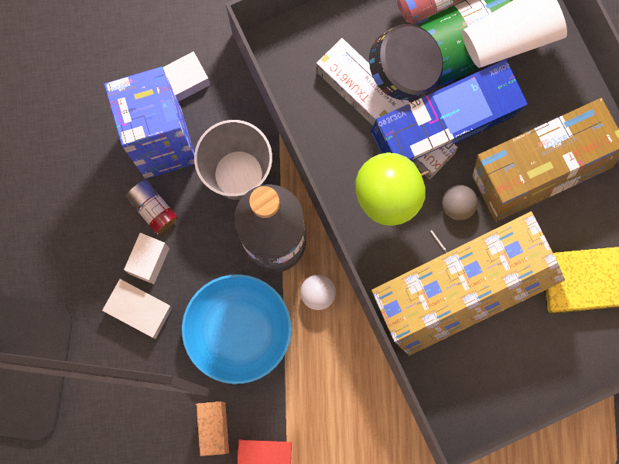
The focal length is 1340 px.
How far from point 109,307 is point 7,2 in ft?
1.370

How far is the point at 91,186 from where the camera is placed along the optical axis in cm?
166.4

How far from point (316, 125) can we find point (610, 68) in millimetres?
366

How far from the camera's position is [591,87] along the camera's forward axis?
1672 millimetres

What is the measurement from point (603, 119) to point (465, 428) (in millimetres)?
403

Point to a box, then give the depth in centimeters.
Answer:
(468, 284), 153.3 centimeters

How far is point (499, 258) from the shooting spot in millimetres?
1532

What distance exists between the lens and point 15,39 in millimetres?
1693

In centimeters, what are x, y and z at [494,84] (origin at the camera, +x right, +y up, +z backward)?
(21.8, 17.3, -157.2)

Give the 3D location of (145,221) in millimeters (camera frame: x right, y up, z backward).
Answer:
(-203, 13, -1657)

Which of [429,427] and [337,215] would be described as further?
[337,215]

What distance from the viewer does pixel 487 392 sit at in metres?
1.618

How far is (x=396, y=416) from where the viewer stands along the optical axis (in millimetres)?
1618

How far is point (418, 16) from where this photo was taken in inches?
62.63

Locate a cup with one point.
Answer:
(233, 158)

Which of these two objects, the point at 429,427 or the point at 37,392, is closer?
the point at 429,427

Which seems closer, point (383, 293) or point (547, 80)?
point (383, 293)

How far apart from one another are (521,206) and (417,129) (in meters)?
0.166

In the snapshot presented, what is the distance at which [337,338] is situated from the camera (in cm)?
163.2
